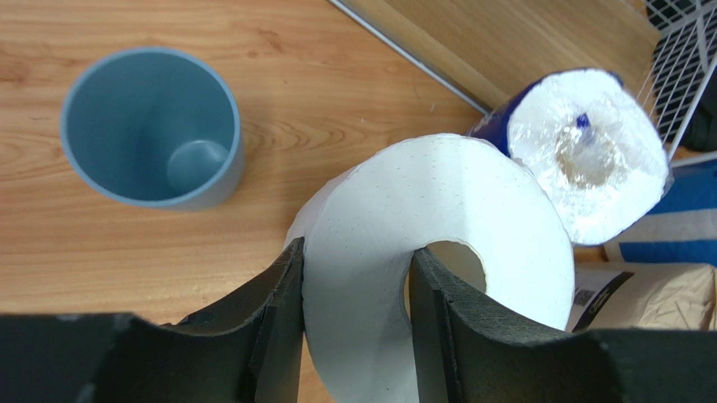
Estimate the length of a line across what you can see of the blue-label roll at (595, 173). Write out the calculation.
Actual size ≈ 9.8 cm
Endpoints: (527, 86), (633, 222)
Apparent size = √((633 - 527)² + (222 - 86)²) = 172 px
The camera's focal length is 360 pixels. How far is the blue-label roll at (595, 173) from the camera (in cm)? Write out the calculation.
Depth = focal length · actual size / apparent size = 360 · 9.8 / 172 = 20.5 cm
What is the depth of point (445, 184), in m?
0.131
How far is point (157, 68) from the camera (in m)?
0.185
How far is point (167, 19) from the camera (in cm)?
28.0
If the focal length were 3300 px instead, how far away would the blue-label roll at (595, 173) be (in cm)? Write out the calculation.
Depth = focal length · actual size / apparent size = 3300 · 9.8 / 172 = 188.0 cm
